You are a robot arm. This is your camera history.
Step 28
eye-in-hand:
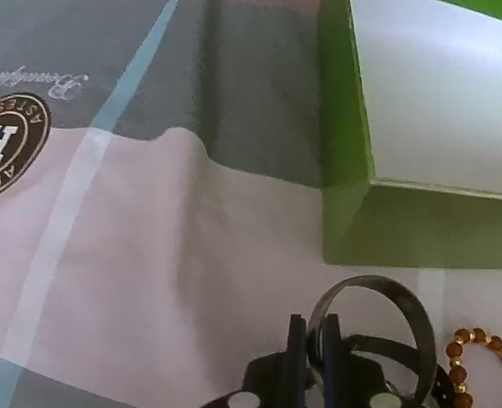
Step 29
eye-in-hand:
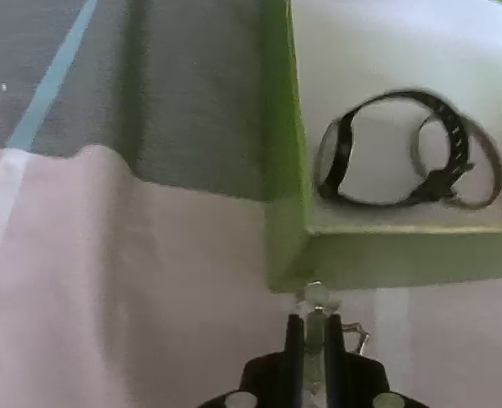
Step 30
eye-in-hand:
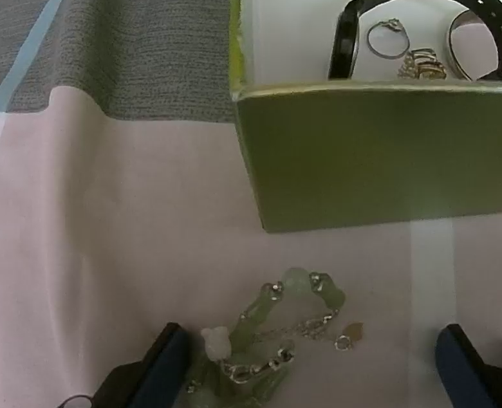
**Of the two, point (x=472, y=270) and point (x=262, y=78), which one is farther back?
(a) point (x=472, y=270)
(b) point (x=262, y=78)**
b

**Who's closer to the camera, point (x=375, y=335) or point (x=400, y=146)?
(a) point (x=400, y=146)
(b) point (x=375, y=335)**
a

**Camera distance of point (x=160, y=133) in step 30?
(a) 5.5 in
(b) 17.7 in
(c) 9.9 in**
a

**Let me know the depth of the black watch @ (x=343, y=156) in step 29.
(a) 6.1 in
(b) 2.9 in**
a

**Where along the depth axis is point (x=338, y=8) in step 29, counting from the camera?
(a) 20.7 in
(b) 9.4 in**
b

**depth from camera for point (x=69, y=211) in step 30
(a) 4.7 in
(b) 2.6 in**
a

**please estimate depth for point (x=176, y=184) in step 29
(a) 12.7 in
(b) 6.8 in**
b

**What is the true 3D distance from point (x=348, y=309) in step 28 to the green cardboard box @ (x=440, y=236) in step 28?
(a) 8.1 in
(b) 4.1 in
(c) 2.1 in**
c

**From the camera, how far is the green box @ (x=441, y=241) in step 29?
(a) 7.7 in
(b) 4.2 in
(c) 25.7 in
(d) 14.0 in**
b

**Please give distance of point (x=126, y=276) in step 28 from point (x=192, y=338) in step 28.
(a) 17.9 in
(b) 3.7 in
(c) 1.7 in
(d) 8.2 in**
c

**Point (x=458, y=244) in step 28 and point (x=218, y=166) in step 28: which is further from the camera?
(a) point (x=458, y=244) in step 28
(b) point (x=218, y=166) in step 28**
b

